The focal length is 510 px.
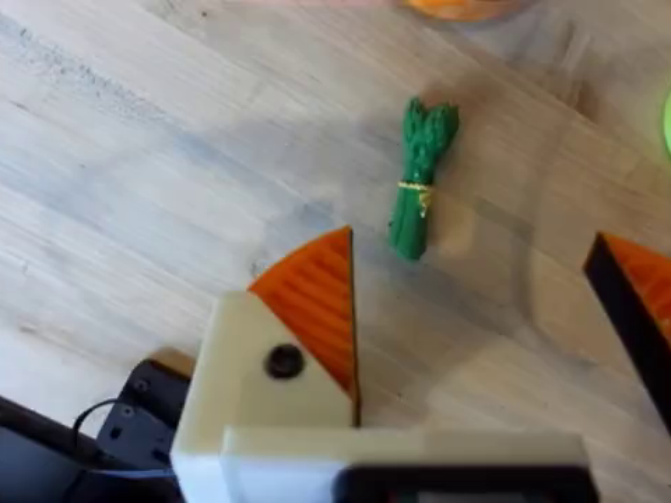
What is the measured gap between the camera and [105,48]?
33.2cm

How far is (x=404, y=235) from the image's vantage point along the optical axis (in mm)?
334

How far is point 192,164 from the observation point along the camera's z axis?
34.1 cm

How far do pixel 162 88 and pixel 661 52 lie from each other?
34.3 centimetres

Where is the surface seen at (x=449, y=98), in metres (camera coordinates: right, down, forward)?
(0.078, -0.104, 0.346)

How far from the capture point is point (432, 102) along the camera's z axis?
345mm

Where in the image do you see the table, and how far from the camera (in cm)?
(87, 169), 33.8 cm

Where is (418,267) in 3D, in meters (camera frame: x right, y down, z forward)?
(0.058, 0.011, 0.352)

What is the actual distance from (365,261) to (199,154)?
0.132 metres

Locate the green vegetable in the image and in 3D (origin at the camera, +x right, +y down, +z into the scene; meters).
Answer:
(420, 178), at (0.055, -0.048, 0.332)

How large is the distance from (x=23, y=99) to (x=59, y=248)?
97 mm

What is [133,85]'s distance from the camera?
33.5cm

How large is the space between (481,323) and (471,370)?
0.035 metres

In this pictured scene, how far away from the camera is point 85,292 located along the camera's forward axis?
34.4cm

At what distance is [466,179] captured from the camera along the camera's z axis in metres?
0.350

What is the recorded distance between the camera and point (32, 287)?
342mm
